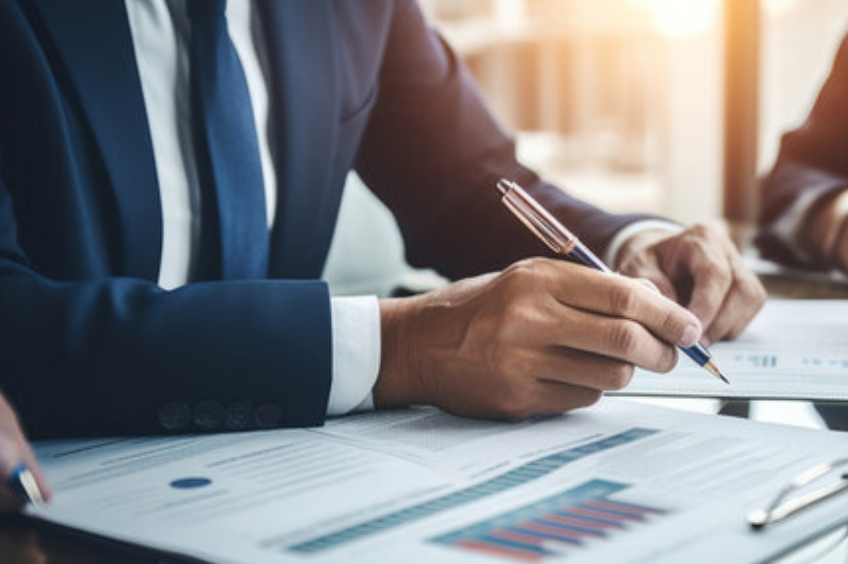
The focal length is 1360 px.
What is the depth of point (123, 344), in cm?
59.1
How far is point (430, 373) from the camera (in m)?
0.626
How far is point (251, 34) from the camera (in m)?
0.856
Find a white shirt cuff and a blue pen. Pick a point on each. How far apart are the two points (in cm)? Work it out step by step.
White shirt cuff: pixel (353, 352), depth ~ 61.9 cm
Blue pen: pixel (576, 251), depth ~ 65.9 cm
Difference in the image plane ~ 11.3 cm
Depth difference = 65.9 - 61.9 = 4.0 cm
Total distance = sqrt(difference in the image plane**2 + depth difference**2) = sqrt(11.3**2 + 4.0**2) = 12.0 cm
